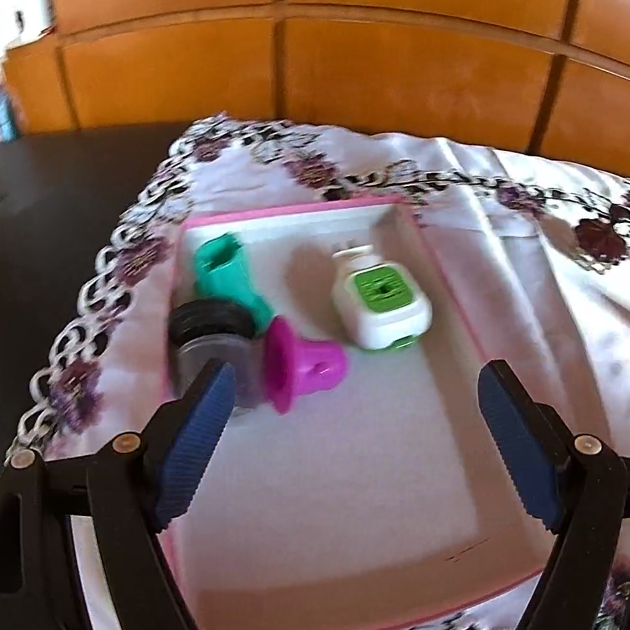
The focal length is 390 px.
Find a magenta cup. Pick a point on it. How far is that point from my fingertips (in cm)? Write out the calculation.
Where the fingertips would meet: pixel (354, 360), depth ≈ 13.1 cm
Magenta cup: pixel (300, 365), depth ≈ 19.7 cm
Ahead = object depth - fingertip depth = 19.7 - 13.1 = 6.6 cm
Right of the fingertips ≈ -2.8 cm
Down from the fingertips ≈ 2.1 cm
Straight-line distance = sqrt(ahead^2 + right^2 + down^2) = sqrt(6.6^2 + (-2.8)^2 + 2.1^2) = 7.5 cm
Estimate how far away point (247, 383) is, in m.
0.20
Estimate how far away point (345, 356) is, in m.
0.23
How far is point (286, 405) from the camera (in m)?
0.20
